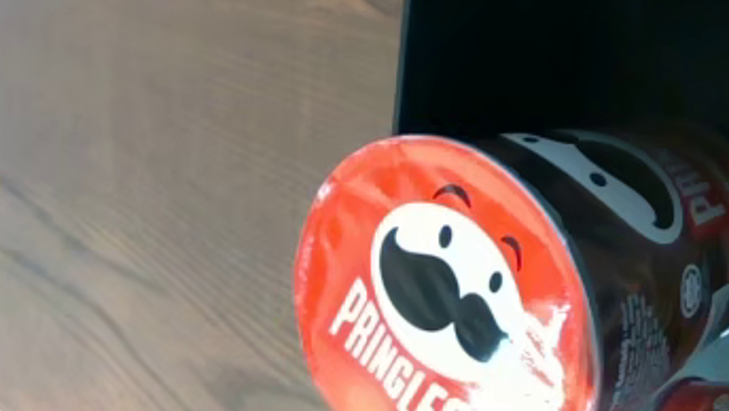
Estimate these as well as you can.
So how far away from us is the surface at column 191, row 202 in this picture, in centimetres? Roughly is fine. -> I'd estimate 39 centimetres.
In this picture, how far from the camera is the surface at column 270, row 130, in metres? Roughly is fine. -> That's 0.33 metres.
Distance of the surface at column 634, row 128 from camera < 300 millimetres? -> yes
